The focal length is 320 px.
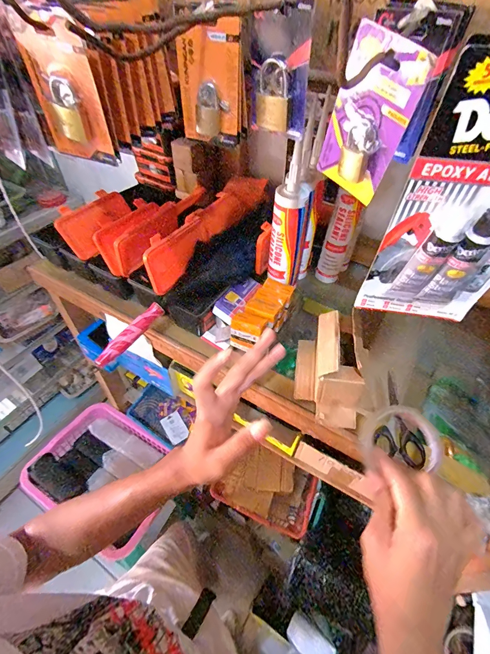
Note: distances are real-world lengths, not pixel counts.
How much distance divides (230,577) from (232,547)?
0.096m

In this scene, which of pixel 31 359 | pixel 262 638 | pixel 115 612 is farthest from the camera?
pixel 31 359

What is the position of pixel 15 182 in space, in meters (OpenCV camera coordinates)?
(-0.740, -0.465, 1.021)

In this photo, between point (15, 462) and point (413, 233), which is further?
point (15, 462)

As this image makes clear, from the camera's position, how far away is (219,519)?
1.312 meters

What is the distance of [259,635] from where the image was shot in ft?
3.627

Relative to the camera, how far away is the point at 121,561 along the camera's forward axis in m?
0.841

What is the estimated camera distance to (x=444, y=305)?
0.277m

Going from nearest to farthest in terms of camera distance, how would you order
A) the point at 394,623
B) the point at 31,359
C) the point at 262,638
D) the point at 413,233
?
the point at 413,233 → the point at 394,623 → the point at 262,638 → the point at 31,359

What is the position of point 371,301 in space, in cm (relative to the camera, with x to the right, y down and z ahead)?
(11.5, -2.3, 28.9)

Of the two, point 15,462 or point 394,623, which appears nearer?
point 394,623

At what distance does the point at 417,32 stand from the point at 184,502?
150.5cm

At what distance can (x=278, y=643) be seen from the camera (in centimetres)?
107.9

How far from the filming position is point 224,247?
555 mm

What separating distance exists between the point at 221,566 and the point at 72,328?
3.612ft

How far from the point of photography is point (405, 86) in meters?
0.179

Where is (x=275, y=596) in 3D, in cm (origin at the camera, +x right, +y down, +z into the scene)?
(11.2, 97.6, 114.7)

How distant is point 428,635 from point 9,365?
146.1 centimetres

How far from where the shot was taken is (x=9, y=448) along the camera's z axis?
4.678ft

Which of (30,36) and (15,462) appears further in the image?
(15,462)

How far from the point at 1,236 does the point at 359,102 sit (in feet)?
3.699

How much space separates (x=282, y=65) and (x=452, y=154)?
0.163 metres

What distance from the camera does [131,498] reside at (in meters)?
0.356
